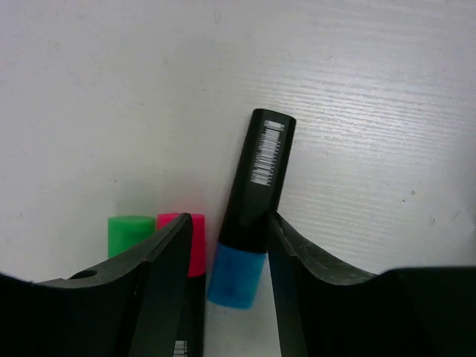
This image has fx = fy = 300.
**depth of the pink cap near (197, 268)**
about 0.155 meters

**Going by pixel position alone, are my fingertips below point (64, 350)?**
no

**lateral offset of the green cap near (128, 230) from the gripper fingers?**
left by 0.053 meters

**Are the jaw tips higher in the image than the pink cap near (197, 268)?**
yes

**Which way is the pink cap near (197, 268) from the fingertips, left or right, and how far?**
left by 0.017 meters

